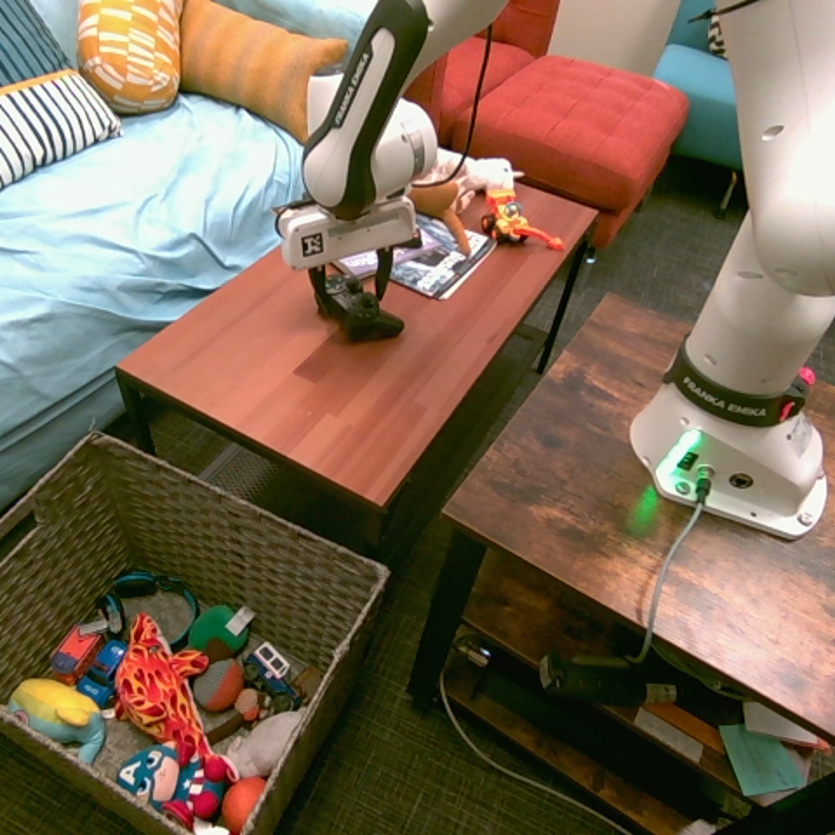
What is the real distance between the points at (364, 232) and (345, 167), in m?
0.227
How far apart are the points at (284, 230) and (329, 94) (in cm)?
18.9
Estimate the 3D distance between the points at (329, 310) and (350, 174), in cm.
31.4
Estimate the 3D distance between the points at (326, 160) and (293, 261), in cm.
21.8
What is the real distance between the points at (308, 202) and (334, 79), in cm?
16.5
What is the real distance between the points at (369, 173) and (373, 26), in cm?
14.0
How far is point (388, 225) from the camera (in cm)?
97.7
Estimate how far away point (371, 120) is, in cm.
69.7
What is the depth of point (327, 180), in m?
0.756
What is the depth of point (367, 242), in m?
0.980
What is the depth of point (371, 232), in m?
0.972
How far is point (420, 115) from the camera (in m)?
0.801
